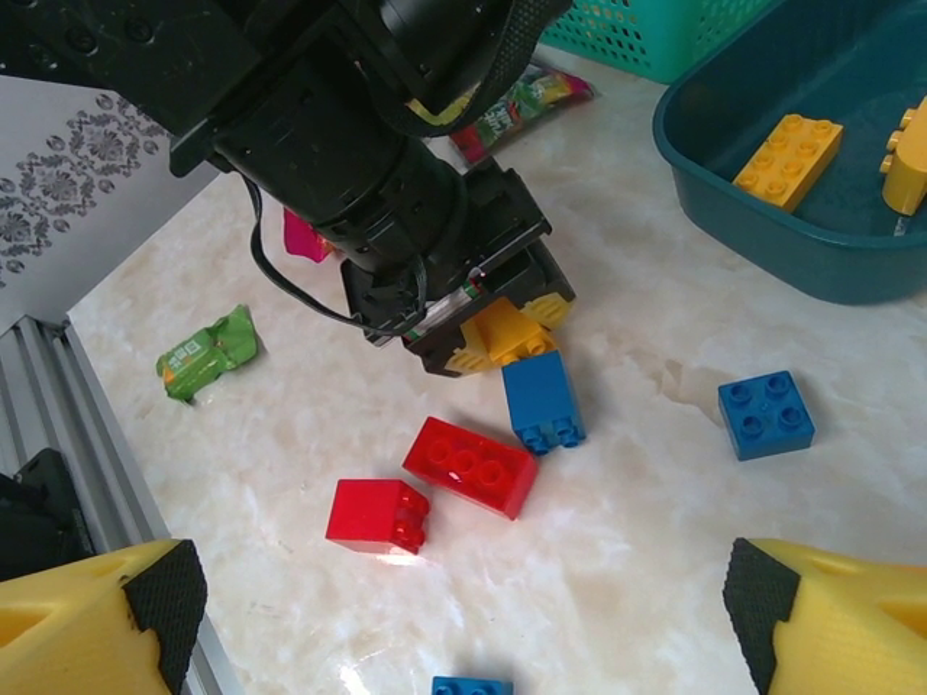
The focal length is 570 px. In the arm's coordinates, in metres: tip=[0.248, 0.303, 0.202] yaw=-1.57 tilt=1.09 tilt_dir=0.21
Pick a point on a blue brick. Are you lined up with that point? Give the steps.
Blue brick: pixel (768, 420)
Where the gripper would land if it went straight down: (631, 670)
Gap right in the picture ≈ 0.078 m
Gap up in the picture ≈ 0.093 m
Picture right, in the arm's axes = (cos(yaw), sin(yaw)) = (cos(-1.57), sin(-1.57)) = (0.001, -1.000)
Picture up, in the arm's axes = (-sin(yaw), cos(yaw)) = (1.000, 0.001)
Move = gap right * picture right + gap up * picture up = 0.078 * (0.001, -1.000) + 0.093 * (1.000, 0.001) = (0.093, -0.078) m
Target = tip + move = (0.248, 0.303) + (0.093, -0.078) = (0.341, 0.225) m
Distance to move = sqrt(0.093^2 + (-0.078)^2) = 0.121 m
Lined up (within 0.02 m)? 0.121 >= 0.02, so no
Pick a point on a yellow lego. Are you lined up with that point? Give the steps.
Yellow lego: pixel (797, 152)
Where the gripper would land if it went straight down: (631, 670)
Gap right in the picture ≈ 0.136 m
Gap up in the picture ≈ 0.243 m
Picture right, in the arm's axes = (cos(yaw), sin(yaw)) = (cos(-1.57), sin(-1.57)) = (0.001, -1.000)
Picture up, in the arm's axes = (-sin(yaw), cos(yaw)) = (1.000, 0.001)
Move = gap right * picture right + gap up * picture up = 0.136 * (0.001, -1.000) + 0.243 * (1.000, 0.001) = (0.243, -0.136) m
Target = tip + move = (0.248, 0.303) + (0.243, -0.136) = (0.491, 0.167) m
Distance to move = sqrt(0.243^2 + (-0.136)^2) = 0.278 m
Lined up (within 0.02 m)? 0.278 >= 0.02, so no
